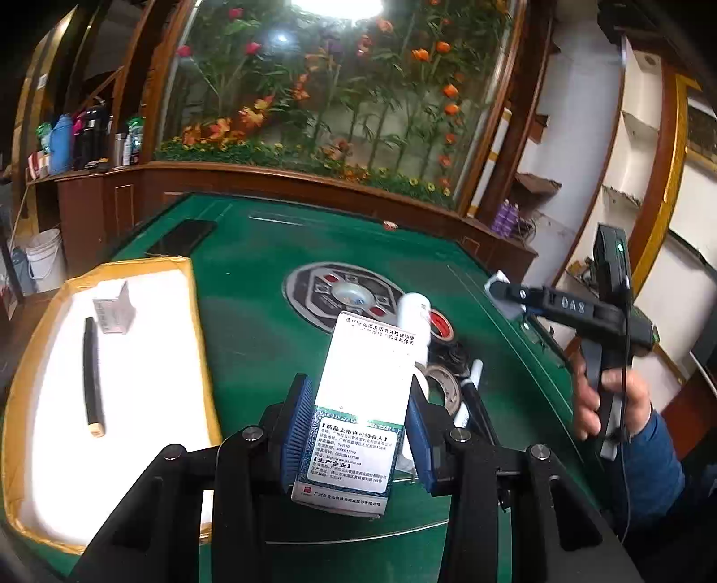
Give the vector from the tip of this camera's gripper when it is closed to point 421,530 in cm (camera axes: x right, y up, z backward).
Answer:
(5.1, -12.9, -2.2)

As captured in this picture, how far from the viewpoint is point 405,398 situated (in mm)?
95

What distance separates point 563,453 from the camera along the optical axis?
0.230m

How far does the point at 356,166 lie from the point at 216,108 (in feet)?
2.627

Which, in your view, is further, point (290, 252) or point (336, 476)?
point (290, 252)

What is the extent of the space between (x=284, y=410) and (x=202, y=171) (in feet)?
4.599

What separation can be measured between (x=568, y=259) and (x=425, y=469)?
4.932 ft

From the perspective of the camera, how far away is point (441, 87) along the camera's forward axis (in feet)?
3.488

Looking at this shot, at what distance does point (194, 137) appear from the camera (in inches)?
39.66

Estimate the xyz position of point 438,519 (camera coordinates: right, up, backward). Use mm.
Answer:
(66, -163, -162)

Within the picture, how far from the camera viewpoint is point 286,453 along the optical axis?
0.225ft

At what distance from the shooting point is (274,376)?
0.797 ft

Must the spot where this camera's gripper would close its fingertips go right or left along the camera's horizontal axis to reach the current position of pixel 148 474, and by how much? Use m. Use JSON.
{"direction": "left", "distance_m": 0.057}

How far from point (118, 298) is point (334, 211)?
60.4 centimetres

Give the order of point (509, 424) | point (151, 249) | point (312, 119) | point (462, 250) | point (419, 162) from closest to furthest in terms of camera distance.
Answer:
point (509, 424)
point (151, 249)
point (462, 250)
point (312, 119)
point (419, 162)

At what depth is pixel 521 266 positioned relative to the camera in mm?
1538

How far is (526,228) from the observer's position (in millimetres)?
1465

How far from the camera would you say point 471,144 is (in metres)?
1.276

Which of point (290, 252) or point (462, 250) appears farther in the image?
point (462, 250)

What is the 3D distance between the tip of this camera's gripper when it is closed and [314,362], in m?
0.148

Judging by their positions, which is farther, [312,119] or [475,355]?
[312,119]

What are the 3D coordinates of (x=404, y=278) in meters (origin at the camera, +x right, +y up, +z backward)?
(0.092, 0.057, -0.494)

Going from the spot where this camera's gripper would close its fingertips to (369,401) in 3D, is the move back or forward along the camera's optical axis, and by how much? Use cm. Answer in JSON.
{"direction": "back", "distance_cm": 3.8}

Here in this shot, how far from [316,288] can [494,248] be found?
1417 millimetres

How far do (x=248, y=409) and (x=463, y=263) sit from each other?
636mm

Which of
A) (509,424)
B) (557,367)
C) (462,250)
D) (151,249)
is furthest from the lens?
(462,250)

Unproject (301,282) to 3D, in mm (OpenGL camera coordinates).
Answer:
(-75, 40, -390)
